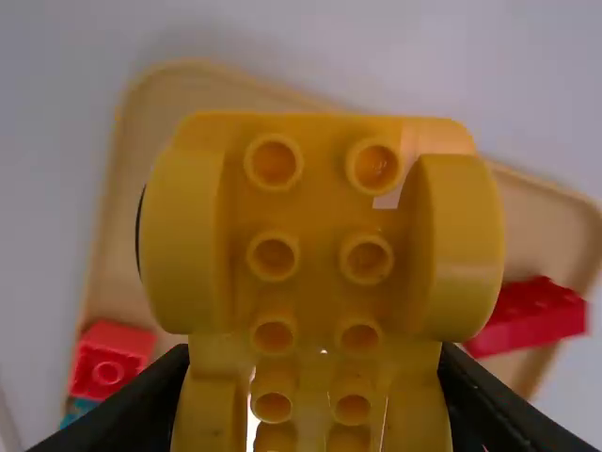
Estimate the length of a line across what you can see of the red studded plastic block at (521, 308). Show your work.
Real size ≈ 3.7 cm
Edges: (515, 282), (530, 346)
Size in pixels = √((530 - 515)² + (346 - 282)²) = 66 px
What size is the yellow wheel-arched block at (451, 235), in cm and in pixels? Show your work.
Real size ≈ 3.2 cm
Edges: (448, 340), (455, 154)
Size in pixels = √((455 - 448)² + (340 - 154)²) = 186 px
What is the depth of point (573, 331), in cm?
19.1
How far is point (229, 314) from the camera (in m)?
0.065
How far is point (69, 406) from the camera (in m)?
0.210
